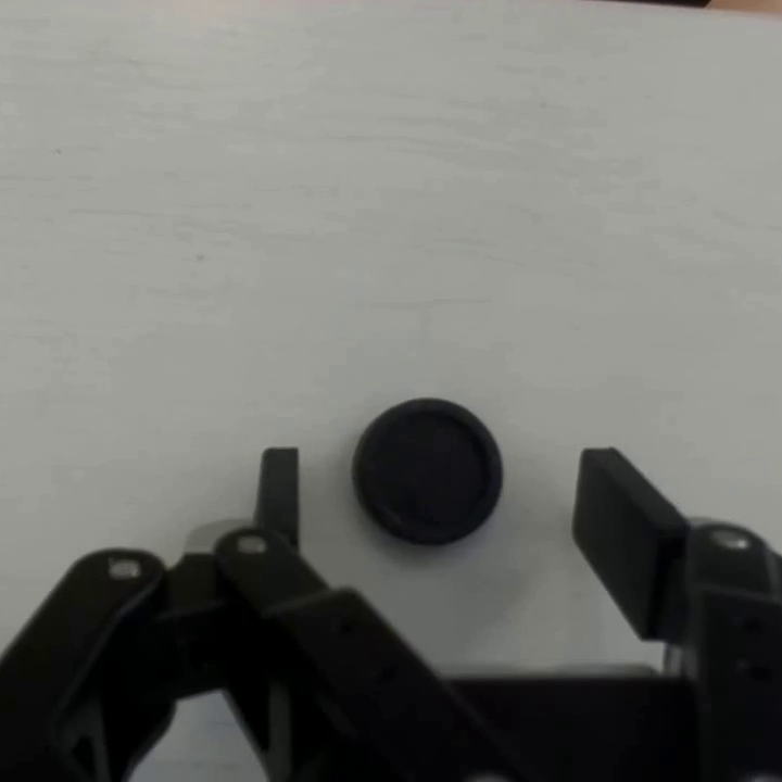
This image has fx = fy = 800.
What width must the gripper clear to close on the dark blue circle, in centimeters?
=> I'd put it at 3.2 cm.
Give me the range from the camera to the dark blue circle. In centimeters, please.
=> Estimated at 16.8 cm.
